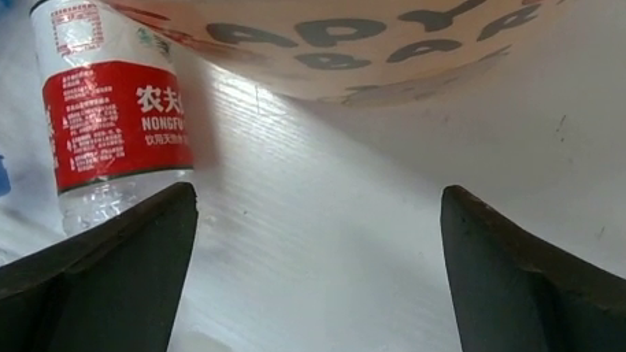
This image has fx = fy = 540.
Prompt: The red label wider than 100 mm?
Response: Nope.

Prompt: Horizontally speaking, does the red label need to move left or right to be in the middle of the image?
Response: Right.

Prompt: Would the bottle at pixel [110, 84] need to be nudged right or left to be horizontally centred in the image?
Response: Right.

